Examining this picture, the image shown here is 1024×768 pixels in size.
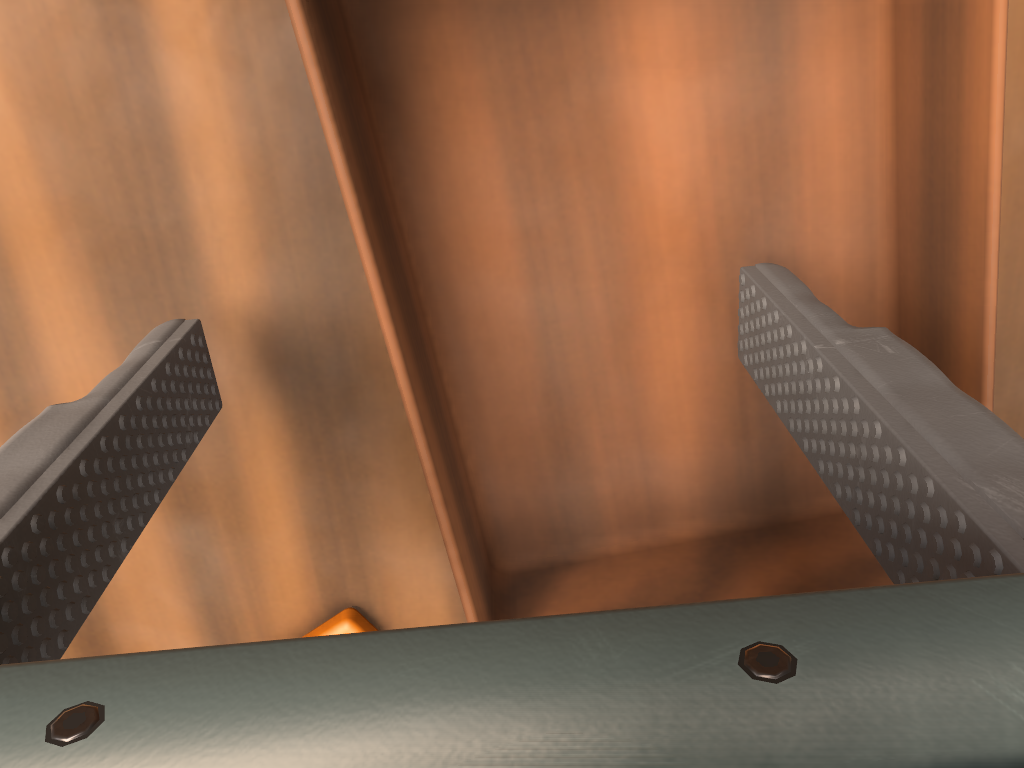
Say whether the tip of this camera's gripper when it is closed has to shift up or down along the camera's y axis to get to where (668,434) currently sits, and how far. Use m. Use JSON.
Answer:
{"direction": "down", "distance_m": 0.026}

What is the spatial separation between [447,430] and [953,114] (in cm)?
13.8

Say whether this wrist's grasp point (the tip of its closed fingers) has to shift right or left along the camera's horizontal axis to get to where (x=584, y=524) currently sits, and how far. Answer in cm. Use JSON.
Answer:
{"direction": "right", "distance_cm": 3.1}

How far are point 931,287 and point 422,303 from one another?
0.413ft

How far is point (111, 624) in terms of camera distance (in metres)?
0.27

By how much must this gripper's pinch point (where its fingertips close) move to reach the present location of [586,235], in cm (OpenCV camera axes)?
(2.9, -2.7, 1.3)

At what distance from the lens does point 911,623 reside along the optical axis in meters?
0.07

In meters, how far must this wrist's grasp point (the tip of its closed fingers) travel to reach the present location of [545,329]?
0.03

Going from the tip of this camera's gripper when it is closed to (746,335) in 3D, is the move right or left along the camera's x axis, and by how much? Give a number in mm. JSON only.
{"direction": "right", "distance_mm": 65}

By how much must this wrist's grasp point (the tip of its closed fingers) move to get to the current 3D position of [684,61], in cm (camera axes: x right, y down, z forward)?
(5.1, -6.6, -0.5)

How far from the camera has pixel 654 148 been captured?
0.694 ft

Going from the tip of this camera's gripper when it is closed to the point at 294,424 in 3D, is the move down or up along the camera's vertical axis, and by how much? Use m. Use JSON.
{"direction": "down", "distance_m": 0.023}

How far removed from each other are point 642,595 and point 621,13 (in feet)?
0.50

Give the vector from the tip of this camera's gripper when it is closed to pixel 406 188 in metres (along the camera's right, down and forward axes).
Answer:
(-0.017, -0.038, 0.006)

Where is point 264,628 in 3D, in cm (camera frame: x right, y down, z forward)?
(-8.0, 7.9, 27.5)

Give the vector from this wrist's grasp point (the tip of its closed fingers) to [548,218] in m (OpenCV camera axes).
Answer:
(0.019, -0.031, 0.010)

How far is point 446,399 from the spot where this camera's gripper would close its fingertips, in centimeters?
3.2

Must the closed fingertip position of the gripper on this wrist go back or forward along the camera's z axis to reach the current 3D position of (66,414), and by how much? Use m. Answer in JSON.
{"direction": "back", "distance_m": 0.051}

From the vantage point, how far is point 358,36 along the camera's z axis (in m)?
0.20

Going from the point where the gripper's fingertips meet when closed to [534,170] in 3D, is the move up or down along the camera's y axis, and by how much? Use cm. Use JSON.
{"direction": "up", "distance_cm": 4.2}
